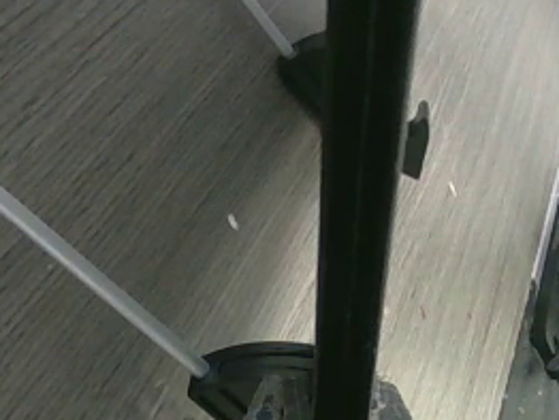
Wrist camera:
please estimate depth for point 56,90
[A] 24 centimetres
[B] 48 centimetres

[A] 24 centimetres

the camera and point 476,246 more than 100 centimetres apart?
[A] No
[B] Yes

[A] No

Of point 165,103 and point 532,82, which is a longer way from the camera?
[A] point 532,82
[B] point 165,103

[A] point 532,82

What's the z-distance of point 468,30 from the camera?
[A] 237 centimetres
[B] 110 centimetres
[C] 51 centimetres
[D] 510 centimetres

[C] 51 centimetres

